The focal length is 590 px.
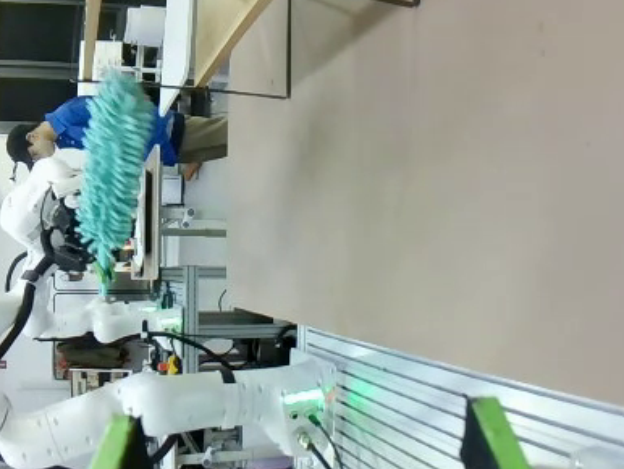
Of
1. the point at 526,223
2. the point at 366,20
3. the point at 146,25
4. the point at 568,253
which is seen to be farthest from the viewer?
the point at 146,25

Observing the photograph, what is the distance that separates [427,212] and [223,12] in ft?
1.296

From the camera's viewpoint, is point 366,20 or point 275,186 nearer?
point 366,20

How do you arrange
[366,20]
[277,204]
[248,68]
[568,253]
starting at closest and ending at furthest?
[568,253]
[366,20]
[277,204]
[248,68]

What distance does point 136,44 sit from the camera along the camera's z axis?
5.010 m

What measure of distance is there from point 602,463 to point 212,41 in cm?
72.4

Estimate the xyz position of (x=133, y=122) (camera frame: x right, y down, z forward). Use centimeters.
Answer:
(-23.3, -14.9, 73.3)

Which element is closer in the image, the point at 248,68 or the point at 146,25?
the point at 248,68

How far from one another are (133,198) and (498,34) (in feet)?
1.751

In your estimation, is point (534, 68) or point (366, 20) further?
point (366, 20)

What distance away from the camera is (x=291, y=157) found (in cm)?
94.4

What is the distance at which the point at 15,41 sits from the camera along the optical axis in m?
5.212

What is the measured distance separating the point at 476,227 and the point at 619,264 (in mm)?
167

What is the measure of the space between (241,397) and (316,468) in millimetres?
216

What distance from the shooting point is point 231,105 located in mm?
1310

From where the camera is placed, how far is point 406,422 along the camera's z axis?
2.835 ft

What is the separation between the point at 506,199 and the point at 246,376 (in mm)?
756

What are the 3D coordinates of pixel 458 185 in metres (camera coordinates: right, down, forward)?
(0.138, -0.047, 0.538)

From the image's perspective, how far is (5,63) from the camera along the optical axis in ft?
17.110

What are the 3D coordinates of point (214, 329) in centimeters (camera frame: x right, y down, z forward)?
(-44.4, 43.1, 260.7)

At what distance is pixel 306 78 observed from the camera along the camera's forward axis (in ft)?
2.930

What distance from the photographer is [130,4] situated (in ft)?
16.631

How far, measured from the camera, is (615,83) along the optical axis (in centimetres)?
36.3
